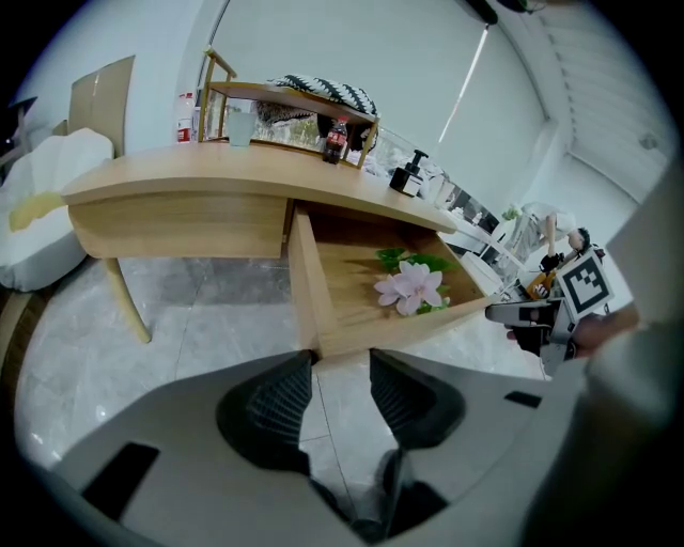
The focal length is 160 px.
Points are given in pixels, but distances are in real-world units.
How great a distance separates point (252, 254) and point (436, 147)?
1571mm

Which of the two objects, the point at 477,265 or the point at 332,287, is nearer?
the point at 332,287

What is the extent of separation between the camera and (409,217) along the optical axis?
253mm

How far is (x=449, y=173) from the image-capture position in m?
1.204

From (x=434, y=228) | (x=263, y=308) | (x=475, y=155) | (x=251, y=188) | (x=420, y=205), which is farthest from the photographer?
(x=475, y=155)

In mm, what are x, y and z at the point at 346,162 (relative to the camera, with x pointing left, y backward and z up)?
(-22, -607, 474)

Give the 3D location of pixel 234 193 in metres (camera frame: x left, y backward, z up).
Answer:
(0.134, -0.169, 0.101)

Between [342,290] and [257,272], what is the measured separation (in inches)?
21.97

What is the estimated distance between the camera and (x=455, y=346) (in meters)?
0.661

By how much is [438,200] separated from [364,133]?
2.983ft

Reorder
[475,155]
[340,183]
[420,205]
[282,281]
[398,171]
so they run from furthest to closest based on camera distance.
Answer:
[475,155] > [282,281] > [398,171] > [420,205] > [340,183]

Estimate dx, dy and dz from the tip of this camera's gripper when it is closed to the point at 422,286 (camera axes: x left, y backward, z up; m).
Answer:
(-0.085, -0.065, 0.039)

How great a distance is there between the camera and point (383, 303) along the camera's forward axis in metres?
0.189

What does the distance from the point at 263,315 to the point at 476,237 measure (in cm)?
237.6

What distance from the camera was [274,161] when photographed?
25.2 cm

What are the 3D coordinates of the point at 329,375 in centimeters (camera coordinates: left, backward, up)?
(3.5, -43.3, -30.0)

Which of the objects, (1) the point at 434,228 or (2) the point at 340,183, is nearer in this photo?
(2) the point at 340,183

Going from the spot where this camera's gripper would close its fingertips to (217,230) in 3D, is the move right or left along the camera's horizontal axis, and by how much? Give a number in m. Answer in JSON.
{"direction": "left", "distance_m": 0.185}

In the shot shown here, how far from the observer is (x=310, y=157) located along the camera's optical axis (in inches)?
17.96

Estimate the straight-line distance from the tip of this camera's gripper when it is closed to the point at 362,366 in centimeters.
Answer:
45.4

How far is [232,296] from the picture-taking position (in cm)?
50.9

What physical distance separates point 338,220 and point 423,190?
1.086m

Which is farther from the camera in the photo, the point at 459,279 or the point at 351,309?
the point at 459,279

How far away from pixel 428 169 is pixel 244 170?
1.350m

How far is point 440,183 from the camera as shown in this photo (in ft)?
3.494

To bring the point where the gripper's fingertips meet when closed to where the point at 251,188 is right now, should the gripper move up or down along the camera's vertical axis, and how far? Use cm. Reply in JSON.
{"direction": "up", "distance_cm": 14.7}

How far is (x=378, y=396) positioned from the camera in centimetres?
8.8
